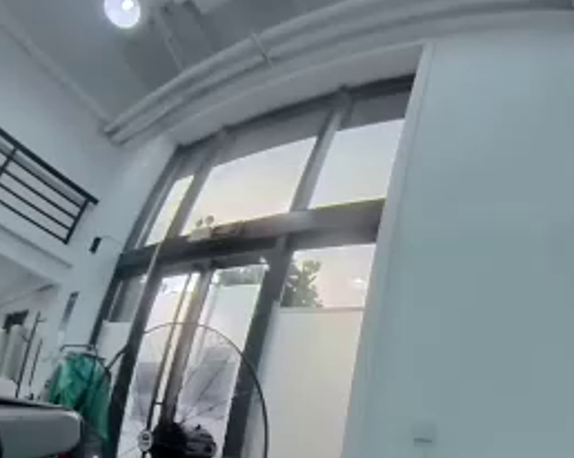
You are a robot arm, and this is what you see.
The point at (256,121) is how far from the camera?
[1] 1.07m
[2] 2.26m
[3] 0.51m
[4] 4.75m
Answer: [4]
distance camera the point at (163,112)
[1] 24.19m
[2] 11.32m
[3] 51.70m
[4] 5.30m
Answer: [4]
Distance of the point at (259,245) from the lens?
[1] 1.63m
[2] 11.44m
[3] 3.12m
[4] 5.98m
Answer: [3]
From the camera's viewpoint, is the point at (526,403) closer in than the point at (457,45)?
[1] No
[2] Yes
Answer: [2]
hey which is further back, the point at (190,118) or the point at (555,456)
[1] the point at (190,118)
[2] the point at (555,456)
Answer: [1]
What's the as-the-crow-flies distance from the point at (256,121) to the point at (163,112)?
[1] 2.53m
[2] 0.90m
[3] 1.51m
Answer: [3]
